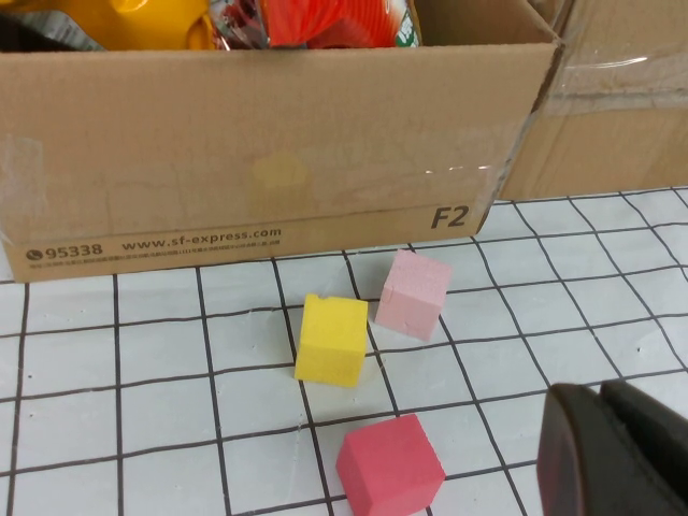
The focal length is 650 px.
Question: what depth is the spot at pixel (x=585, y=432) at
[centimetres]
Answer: 9.2 cm

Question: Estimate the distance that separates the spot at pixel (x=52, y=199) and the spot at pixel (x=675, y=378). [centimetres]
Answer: 39.4 cm

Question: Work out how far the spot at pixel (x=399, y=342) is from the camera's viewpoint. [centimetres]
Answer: 41.2 cm

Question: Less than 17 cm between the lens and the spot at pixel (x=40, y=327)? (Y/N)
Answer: N

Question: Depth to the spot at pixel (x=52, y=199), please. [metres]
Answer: 0.350 m

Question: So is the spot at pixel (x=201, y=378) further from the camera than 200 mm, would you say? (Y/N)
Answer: Y

